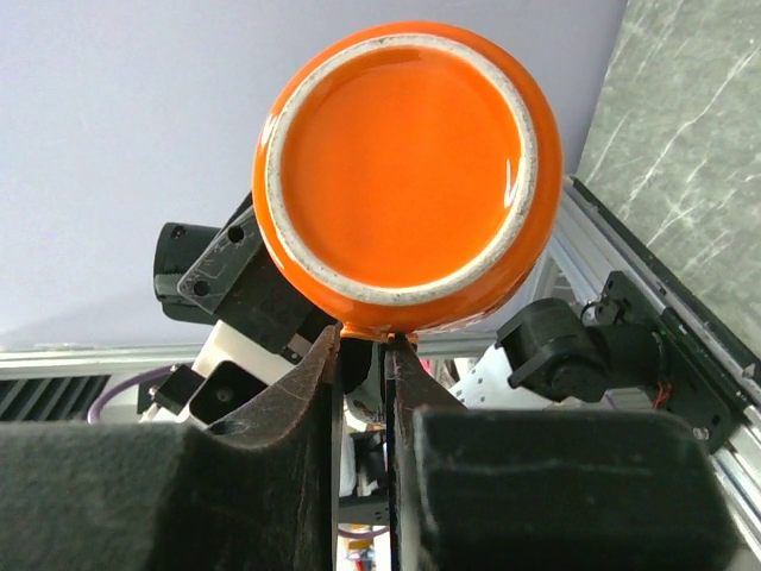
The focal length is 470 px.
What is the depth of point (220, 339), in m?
0.25
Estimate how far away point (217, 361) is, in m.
0.25
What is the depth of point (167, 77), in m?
0.52
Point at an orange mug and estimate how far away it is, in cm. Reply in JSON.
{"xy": [408, 163], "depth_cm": 11.8}
